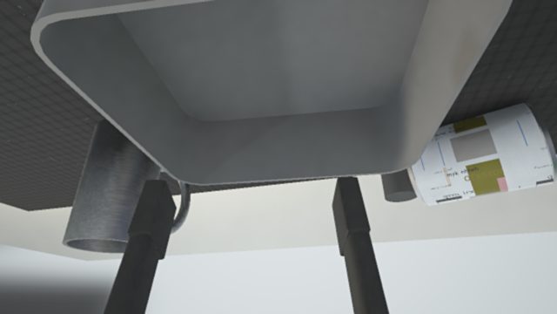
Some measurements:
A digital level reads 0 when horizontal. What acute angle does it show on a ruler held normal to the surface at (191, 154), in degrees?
0
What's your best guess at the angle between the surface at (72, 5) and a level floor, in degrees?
90
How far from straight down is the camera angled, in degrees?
63
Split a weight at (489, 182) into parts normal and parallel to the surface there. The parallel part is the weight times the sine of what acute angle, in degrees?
26
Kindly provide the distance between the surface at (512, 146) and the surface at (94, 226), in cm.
34.6
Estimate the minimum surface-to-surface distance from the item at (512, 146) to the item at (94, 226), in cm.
22.4
